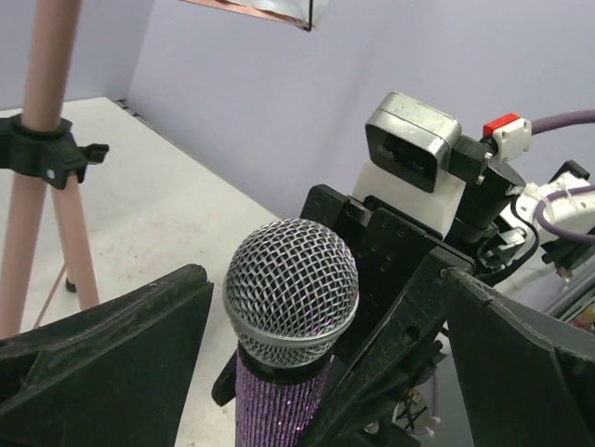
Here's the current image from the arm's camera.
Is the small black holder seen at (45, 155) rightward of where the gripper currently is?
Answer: No
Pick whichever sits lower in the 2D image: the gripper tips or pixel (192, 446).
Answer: Pixel (192, 446) is lower in the 2D image.
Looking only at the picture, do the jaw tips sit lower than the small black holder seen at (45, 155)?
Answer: Yes.
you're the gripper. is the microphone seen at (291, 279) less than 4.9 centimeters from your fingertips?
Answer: Yes
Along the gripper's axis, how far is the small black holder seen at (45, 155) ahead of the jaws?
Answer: 10.5 centimeters in the pointing direction.
